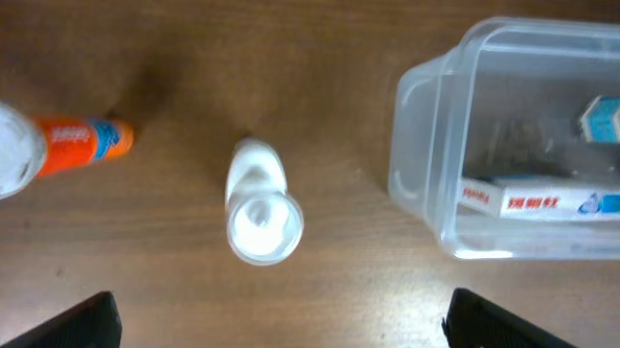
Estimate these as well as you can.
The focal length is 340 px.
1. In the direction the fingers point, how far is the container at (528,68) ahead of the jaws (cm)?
23.2
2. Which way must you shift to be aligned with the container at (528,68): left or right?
right
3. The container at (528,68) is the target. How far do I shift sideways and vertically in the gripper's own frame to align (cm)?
20.7 to the right, then 3.8 up
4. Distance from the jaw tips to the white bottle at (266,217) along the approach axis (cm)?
4.5
